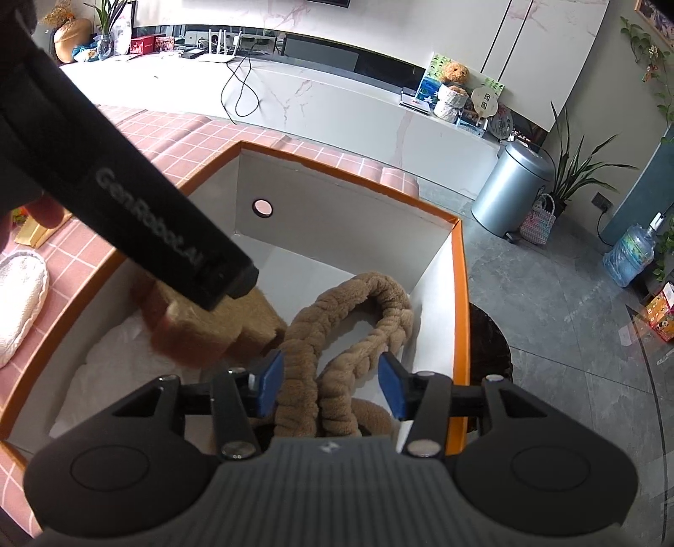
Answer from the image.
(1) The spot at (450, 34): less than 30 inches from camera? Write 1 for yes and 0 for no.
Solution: 0
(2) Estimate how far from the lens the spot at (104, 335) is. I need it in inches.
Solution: Roughly 6.2 inches from the viewpoint.
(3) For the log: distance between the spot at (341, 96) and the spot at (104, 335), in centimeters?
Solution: Best guess: 139.5 centimeters.
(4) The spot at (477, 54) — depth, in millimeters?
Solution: The spot at (477, 54) sits about 1099 millimeters away.
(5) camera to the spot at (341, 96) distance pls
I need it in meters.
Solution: I'd say 1.233 meters.
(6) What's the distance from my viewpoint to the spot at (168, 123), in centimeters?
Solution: Close to 49.3 centimeters.
